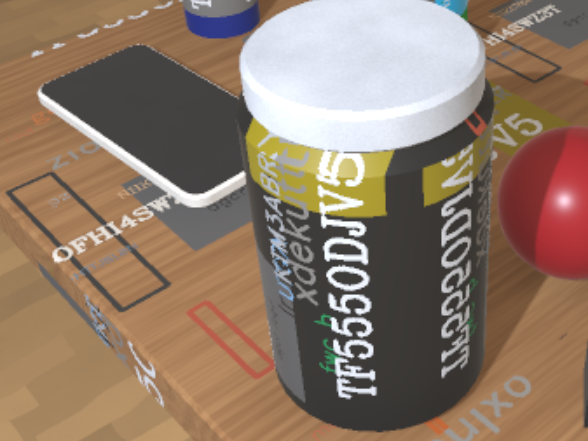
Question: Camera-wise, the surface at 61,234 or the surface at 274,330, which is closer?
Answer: The surface at 274,330

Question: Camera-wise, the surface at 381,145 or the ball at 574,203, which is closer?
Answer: The surface at 381,145

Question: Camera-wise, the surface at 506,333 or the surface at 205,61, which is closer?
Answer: The surface at 506,333

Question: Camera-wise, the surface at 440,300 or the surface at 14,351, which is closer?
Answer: The surface at 440,300

